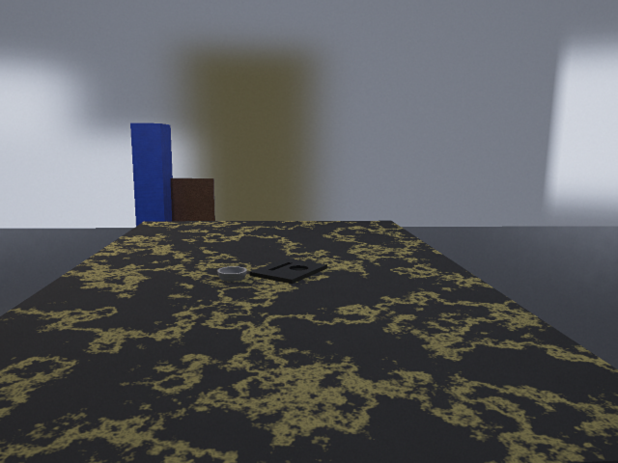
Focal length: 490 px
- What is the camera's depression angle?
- Approx. 11°
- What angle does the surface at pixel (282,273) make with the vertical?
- Approx. 86°
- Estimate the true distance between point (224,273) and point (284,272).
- Approx. 12 centimeters
